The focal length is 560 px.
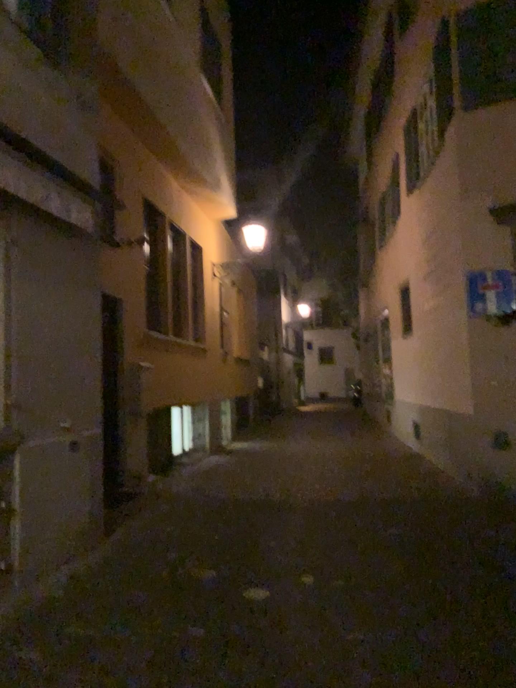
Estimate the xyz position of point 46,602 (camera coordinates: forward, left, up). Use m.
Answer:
(3.64, 1.36, -1.71)

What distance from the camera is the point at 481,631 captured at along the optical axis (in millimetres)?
3234

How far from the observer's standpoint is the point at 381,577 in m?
4.06

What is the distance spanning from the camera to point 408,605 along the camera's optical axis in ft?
11.8

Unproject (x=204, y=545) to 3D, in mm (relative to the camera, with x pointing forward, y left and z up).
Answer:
(4844, 451, -1793)

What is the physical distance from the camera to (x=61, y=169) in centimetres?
445

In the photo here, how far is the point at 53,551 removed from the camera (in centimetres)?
428

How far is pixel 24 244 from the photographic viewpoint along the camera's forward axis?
4195 mm

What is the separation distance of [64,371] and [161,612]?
210 centimetres

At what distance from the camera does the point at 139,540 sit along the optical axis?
4.95 m

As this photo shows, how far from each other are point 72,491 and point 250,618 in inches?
76.1

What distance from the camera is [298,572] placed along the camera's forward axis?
13.8 ft

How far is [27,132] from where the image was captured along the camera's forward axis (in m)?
4.29

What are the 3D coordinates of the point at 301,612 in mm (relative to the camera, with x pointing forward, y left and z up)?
(3545, -277, -1734)
